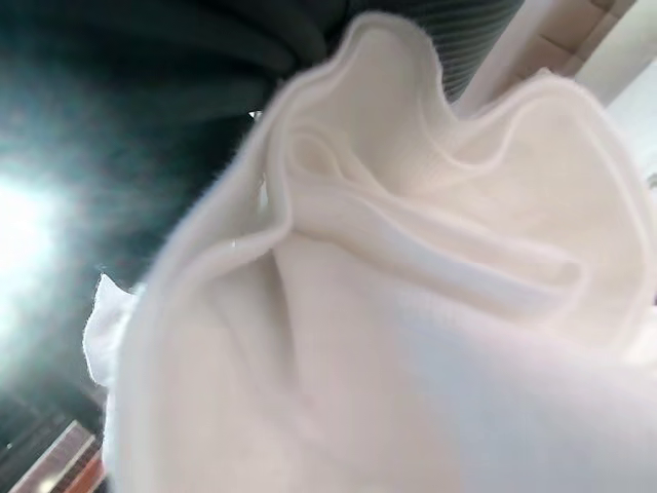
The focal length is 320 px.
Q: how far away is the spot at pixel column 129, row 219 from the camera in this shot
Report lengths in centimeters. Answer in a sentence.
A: The spot at pixel column 129, row 219 sits 7.3 centimeters from the camera.
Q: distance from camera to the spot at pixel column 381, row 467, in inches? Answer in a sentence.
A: The estimated depth of the spot at pixel column 381, row 467 from the camera is 2.6 inches.
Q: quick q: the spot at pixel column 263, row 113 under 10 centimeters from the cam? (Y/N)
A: Y
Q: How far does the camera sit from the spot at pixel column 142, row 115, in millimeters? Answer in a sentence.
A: The depth of the spot at pixel column 142, row 115 is 57 millimeters.
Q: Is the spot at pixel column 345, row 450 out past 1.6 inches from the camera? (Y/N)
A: Y
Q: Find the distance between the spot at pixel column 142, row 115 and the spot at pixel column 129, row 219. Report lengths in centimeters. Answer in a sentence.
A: The spot at pixel column 129, row 219 lies at a distance from the spot at pixel column 142, row 115 of about 2.5 centimeters.
